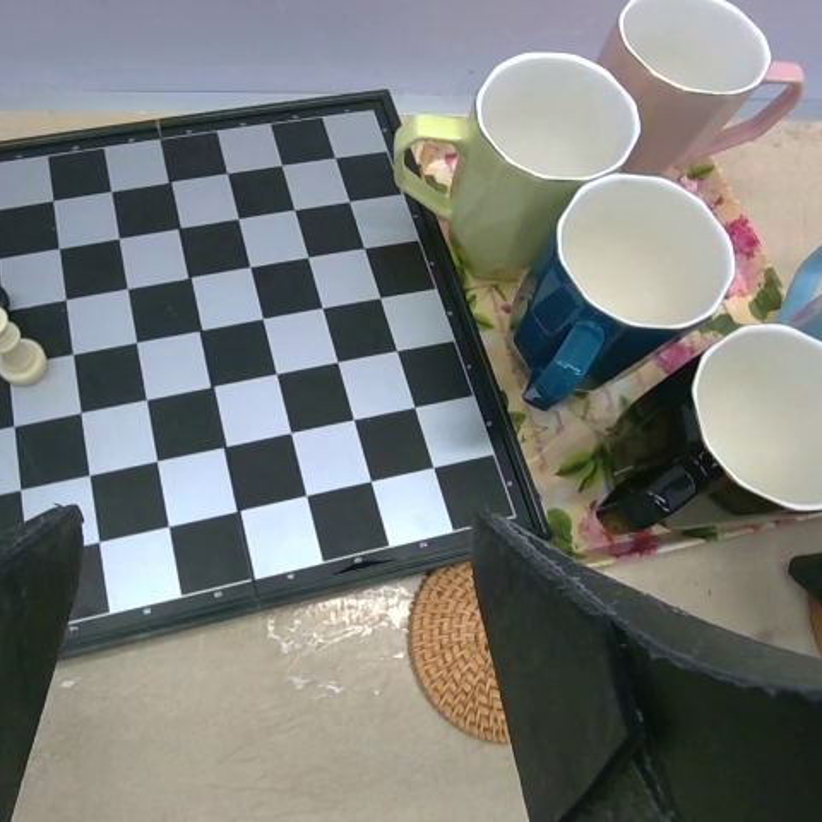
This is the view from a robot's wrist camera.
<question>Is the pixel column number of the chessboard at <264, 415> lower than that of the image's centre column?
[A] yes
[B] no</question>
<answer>[A]</answer>
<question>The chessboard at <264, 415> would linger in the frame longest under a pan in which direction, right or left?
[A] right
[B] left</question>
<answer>[B]</answer>
